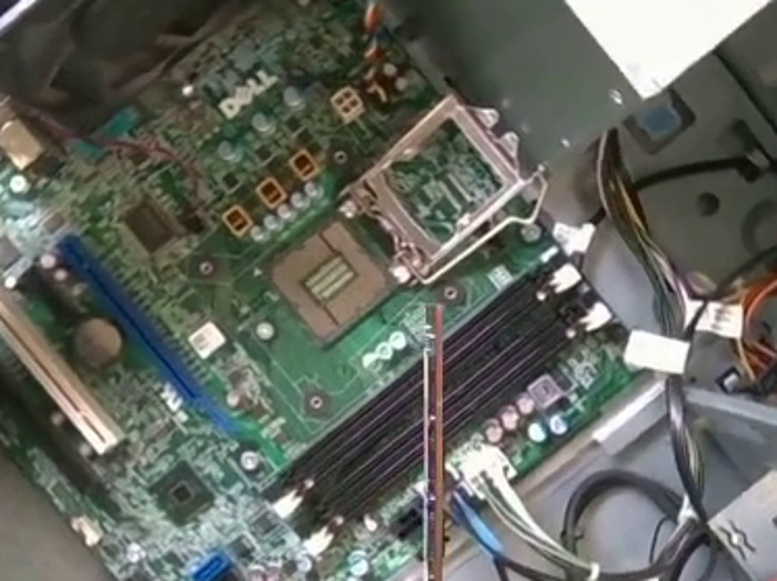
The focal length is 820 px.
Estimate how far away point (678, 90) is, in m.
0.36
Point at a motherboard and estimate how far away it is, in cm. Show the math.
Location: (175, 308)
Endpoints: (48, 492), (507, 138)
Size in pixels = √((507 - 48)² + (492 - 138)²) = 580 px
Real size ≈ 24.8 cm
Distance from the camera = focal length · real size / size in pixels = 820 · 24.8 / 580 = 35.1 cm
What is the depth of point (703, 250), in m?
0.36
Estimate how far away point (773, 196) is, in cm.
36.1
